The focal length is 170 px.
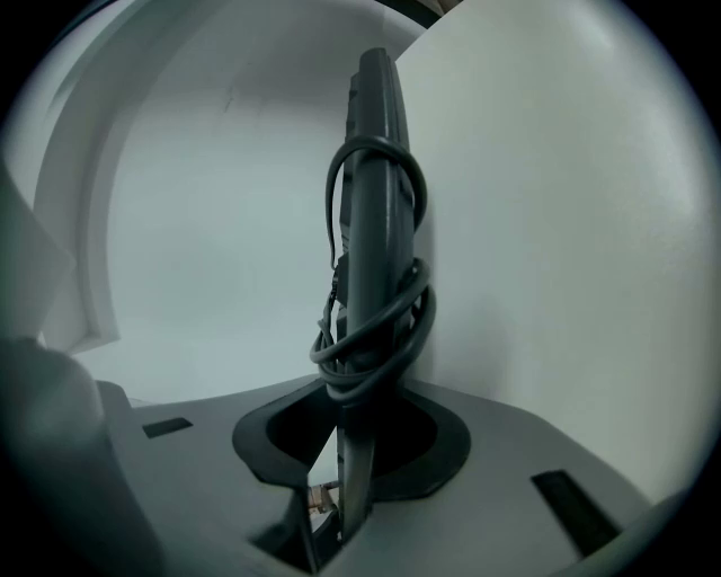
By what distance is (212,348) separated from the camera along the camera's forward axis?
1.012ft

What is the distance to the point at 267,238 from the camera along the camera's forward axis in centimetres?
32.4

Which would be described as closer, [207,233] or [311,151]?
[207,233]

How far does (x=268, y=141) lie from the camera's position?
10.96 inches

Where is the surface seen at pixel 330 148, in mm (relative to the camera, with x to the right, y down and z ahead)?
(-68, -324, 326)

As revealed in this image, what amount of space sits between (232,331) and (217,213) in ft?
0.841

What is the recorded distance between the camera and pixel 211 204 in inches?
10.43

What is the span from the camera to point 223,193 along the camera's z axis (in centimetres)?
27.1

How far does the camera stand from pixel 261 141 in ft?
0.894

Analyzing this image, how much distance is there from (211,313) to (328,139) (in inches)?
19.02

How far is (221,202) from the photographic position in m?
0.273

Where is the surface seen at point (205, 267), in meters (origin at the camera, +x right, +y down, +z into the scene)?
(-0.326, -0.043, 0.286)

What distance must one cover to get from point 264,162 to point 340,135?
7.48 inches

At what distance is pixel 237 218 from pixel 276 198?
0.093 metres

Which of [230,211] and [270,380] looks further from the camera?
[270,380]

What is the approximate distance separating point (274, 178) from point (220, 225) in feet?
0.498

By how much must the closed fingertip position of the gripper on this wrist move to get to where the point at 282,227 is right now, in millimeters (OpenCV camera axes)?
(-156, -181, 222)

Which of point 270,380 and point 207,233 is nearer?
point 207,233

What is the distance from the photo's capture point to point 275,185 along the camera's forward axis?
1.019 feet

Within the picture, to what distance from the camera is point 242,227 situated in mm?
305

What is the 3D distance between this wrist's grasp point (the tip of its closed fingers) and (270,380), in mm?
337

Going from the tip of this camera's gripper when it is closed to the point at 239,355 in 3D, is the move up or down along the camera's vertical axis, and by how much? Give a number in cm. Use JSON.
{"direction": "down", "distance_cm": 10.0}

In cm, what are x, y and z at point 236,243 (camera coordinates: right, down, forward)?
(-26.0, -9.2, 30.6)

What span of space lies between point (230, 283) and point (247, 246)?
0.088 m
